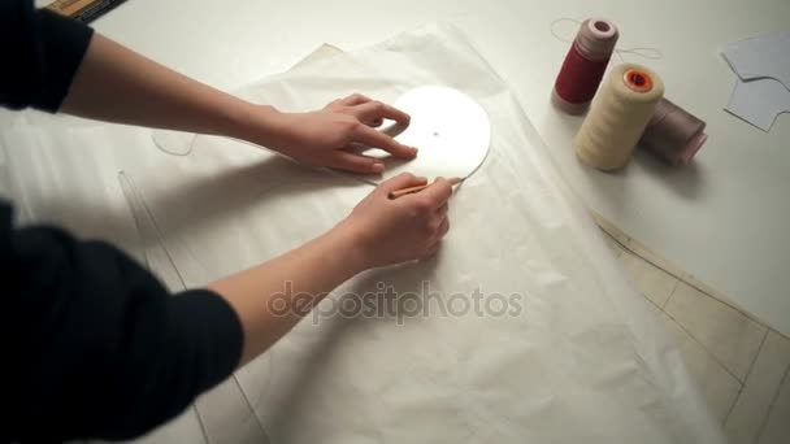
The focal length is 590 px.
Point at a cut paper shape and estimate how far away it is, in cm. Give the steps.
Location: (439, 134)
Endpoints: (368, 155), (487, 116)
Size in the image = √((487 - 368)² + (155 - 116)²) = 125 px
Real size ≈ 14.5 cm
Depth = focal length · real size / size in the image = 590 · 14.5 / 125 = 68.4 cm
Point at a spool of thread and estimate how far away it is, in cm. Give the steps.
Location: (619, 116)
Endpoints: (591, 165), (646, 68)
Size in the image = √((646 - 591)² + (165 - 68)²) = 112 px
Real size ≈ 11.7 cm
Depth = focal length · real size / size in the image = 590 · 11.7 / 112 = 61.6 cm
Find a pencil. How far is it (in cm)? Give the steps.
Location: (417, 188)
Endpoints: (387, 195), (460, 179)
Size in the image = √((460 - 387)² + (195 - 179)²) = 75 px
Real size ≈ 7.4 cm
Depth = focal length · real size / size in the image = 590 · 7.4 / 75 = 58.2 cm
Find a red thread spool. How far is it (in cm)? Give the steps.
Location: (585, 65)
Endpoints: (564, 111), (604, 20)
Size in the image = √((604 - 564)² + (111 - 20)²) = 99 px
Real size ≈ 11.4 cm
Depth = focal length · real size / size in the image = 590 · 11.4 / 99 = 67.9 cm
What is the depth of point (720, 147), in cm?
68.7
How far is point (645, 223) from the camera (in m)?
0.634
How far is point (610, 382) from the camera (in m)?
0.533
